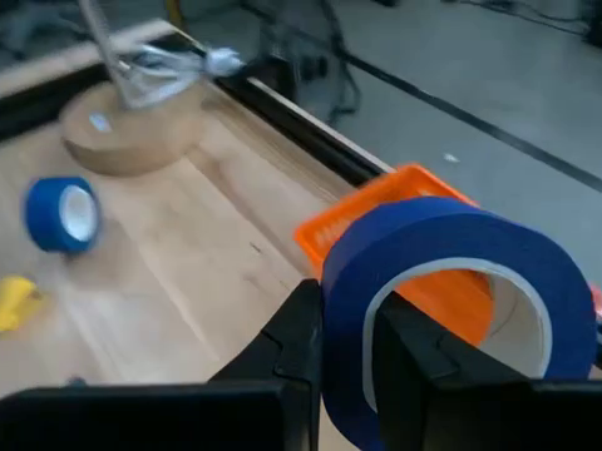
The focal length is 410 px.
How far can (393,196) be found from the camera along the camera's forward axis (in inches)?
11.97

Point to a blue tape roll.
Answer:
[457, 307]

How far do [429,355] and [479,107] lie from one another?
207.9 centimetres

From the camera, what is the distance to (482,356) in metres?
0.07

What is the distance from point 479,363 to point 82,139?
0.43m

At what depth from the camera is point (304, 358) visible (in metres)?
0.07

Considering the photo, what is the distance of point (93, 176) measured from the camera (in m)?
0.41

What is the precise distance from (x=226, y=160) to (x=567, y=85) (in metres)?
2.16

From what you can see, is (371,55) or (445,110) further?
(371,55)

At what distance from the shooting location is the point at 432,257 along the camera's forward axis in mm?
86

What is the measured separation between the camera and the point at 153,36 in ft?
1.97

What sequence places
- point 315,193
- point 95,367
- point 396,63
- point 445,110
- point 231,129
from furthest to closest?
point 396,63 → point 445,110 → point 231,129 → point 315,193 → point 95,367

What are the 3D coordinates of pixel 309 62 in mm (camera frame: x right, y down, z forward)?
(34, -666, 1656)

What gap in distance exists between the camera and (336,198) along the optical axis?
36.8cm

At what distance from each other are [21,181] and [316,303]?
438 mm

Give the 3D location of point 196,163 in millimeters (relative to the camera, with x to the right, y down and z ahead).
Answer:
(-105, -63, 414)

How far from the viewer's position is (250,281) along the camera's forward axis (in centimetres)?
31.4

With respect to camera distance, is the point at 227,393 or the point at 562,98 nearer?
the point at 227,393
